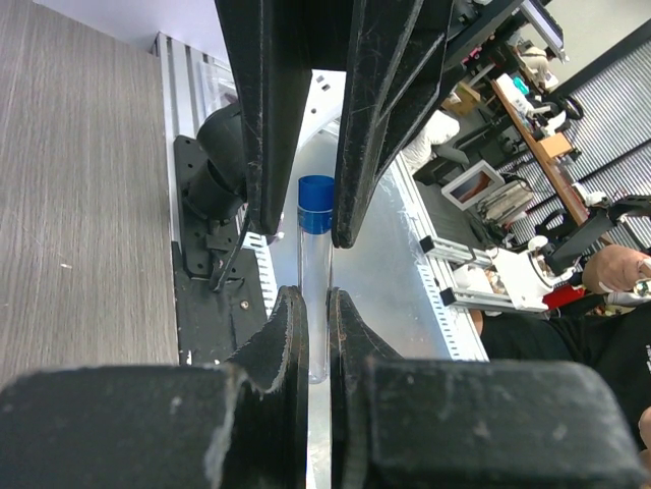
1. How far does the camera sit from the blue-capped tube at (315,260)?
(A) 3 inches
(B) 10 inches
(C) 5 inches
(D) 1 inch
C
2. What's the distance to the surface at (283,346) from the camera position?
3 inches.
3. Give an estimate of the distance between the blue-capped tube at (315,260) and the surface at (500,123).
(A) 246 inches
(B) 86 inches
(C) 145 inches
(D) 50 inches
C
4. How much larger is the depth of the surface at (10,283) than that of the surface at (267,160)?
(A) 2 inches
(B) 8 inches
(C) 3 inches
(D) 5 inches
B
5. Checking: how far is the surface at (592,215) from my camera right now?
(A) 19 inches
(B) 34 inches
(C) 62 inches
B
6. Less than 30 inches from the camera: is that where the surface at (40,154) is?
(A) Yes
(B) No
A
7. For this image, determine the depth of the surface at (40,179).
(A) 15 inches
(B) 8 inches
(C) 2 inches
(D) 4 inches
A
